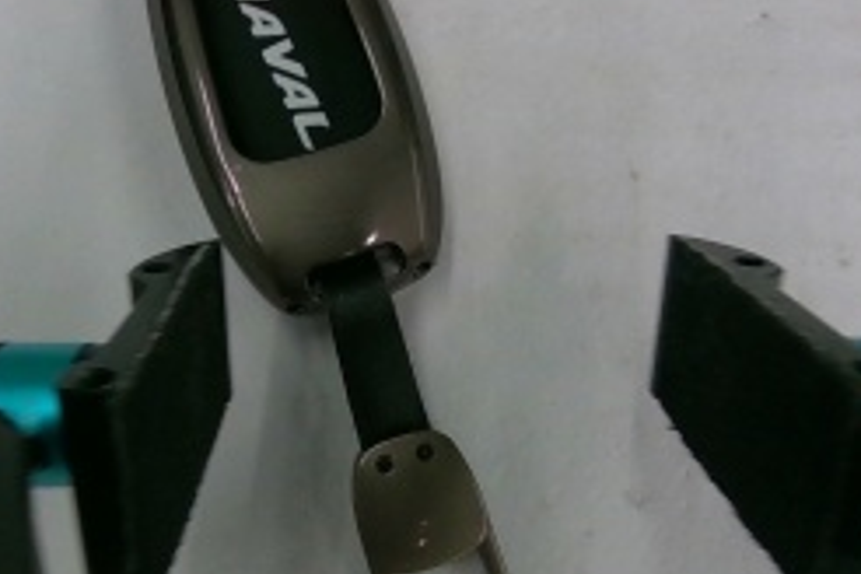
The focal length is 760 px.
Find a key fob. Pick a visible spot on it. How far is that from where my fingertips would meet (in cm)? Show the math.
Where the fingertips would meet: pixel (423, 323), depth ≈ 11.2 cm
Key fob: pixel (288, 78), depth ≈ 12.7 cm
Ahead = object depth − fingertip depth = 12.7 − 11.2 = 1.5 cm
Right of the fingertips ≈ -2.1 cm
Down from the fingertips ≈ -4.0 cm
Straight-line distance = √(ahead² + right² + down²) = √(1.5² + (-2.1)² + (-4.0)²) = 4.8 cm
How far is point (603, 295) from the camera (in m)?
0.138
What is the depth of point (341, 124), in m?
0.126
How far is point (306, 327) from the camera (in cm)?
13.6
